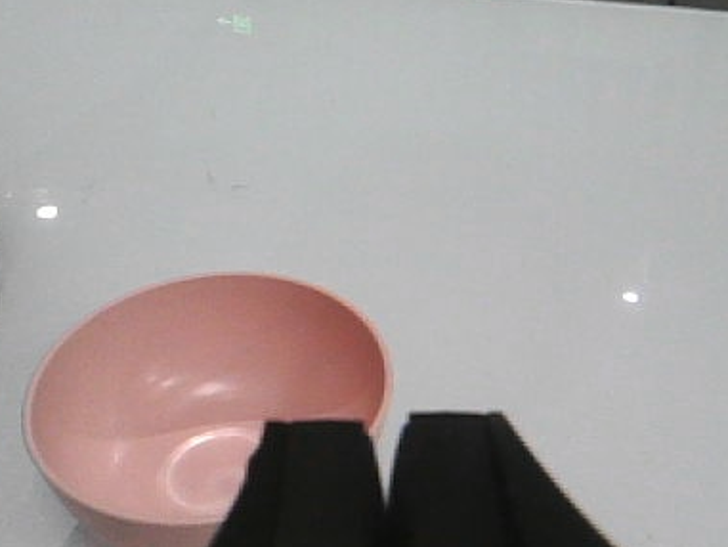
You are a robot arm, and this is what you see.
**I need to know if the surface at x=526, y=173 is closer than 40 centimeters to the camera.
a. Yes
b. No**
b

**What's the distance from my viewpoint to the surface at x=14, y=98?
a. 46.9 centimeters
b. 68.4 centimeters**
b

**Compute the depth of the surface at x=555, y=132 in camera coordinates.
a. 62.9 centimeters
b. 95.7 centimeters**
a

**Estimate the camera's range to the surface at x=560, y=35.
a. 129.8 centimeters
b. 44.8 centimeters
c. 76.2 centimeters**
c

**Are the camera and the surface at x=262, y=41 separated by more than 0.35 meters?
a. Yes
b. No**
a

